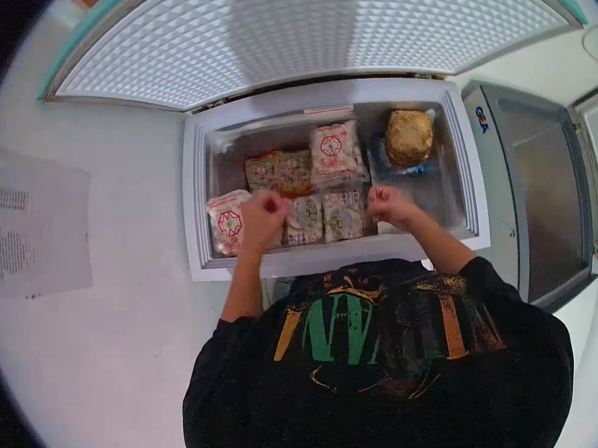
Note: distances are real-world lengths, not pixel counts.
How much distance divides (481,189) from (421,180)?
1.458 ft

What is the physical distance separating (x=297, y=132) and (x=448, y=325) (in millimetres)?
887

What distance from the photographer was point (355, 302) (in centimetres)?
22.8

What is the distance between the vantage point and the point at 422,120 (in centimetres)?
58.7

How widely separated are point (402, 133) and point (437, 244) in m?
0.427

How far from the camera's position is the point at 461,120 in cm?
49.6

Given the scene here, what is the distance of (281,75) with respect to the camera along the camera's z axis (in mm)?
509

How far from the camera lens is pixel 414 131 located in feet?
1.954

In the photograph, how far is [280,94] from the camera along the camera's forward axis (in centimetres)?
61.9

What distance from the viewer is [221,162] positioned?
1.047 metres

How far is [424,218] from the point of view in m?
0.349

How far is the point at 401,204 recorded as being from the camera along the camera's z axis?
37.6 centimetres

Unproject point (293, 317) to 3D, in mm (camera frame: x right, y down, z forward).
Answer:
(-8, 107, 249)

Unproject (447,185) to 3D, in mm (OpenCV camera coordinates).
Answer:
(471, -128, 620)

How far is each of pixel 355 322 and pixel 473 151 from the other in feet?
1.950

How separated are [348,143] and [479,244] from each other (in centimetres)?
51.5

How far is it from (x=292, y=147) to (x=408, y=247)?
2.068 feet

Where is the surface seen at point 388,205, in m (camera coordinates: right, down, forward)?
(0.158, -0.034, 0.388)
